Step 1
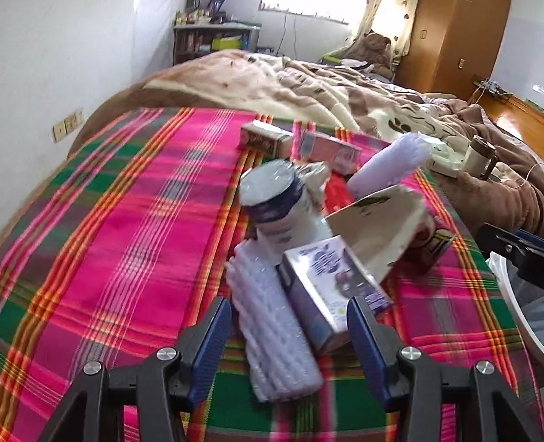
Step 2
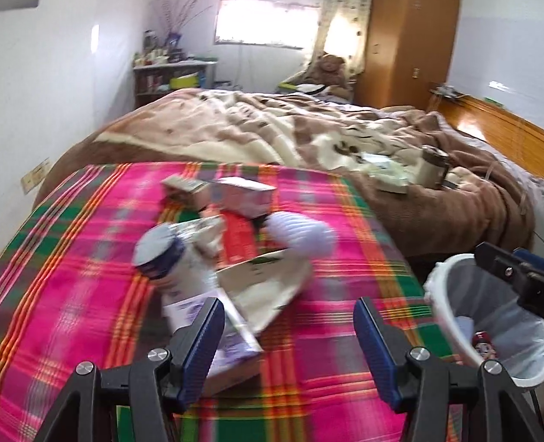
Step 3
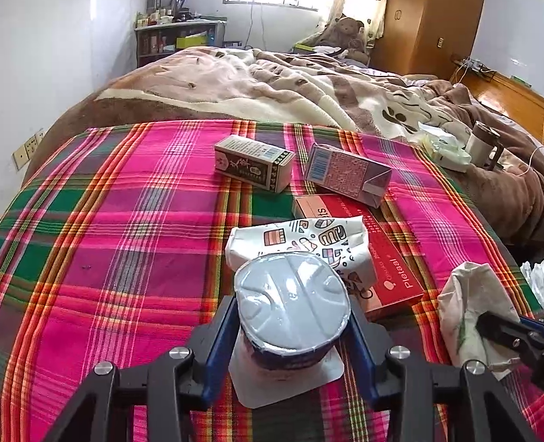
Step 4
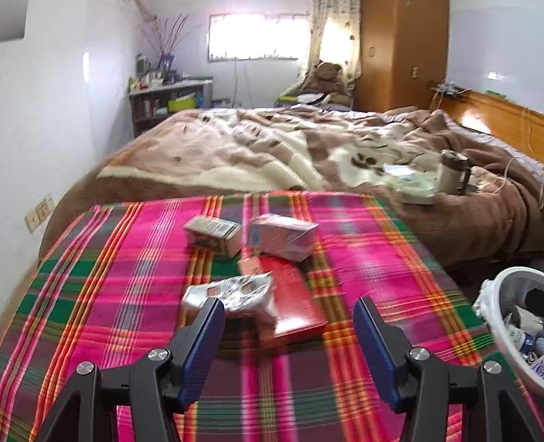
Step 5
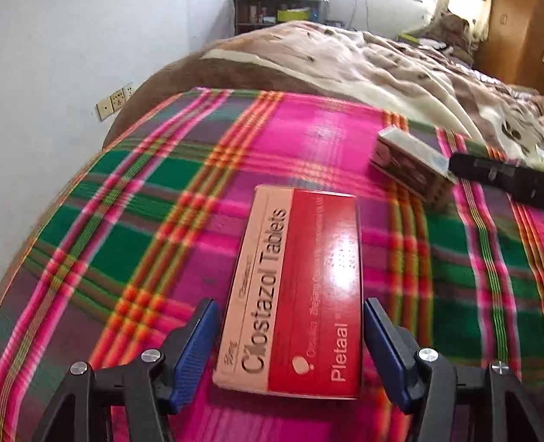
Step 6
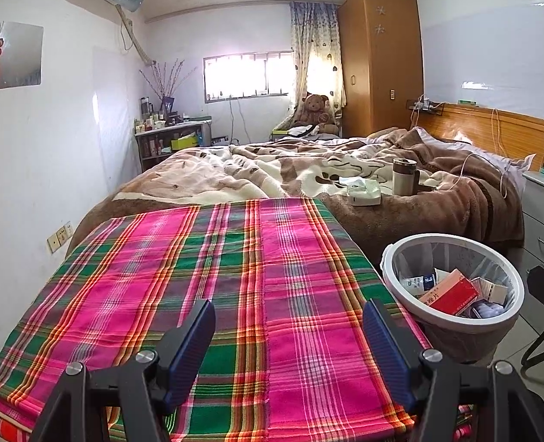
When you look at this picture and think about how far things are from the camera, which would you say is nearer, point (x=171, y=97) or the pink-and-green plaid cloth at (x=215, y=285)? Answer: the pink-and-green plaid cloth at (x=215, y=285)
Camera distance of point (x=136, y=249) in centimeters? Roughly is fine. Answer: 46 cm
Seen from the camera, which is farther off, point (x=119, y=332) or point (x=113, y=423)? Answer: point (x=119, y=332)
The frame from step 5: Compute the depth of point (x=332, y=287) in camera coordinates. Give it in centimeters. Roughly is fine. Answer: 11 cm
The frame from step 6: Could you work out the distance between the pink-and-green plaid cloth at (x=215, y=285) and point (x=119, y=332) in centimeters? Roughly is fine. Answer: 15 cm
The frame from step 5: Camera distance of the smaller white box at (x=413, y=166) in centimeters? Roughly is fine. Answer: 17 cm
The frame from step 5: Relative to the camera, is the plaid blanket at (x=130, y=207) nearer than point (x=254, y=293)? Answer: no
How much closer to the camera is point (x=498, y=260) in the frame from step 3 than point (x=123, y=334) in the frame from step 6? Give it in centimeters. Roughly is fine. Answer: 6 cm
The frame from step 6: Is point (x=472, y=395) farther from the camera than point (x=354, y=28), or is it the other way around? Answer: point (x=354, y=28)
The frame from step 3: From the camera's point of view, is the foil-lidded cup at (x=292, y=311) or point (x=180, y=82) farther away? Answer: point (x=180, y=82)
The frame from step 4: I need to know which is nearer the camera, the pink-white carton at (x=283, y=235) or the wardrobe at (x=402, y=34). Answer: the pink-white carton
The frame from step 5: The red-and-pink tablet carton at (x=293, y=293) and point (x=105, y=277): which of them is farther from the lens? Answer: point (x=105, y=277)
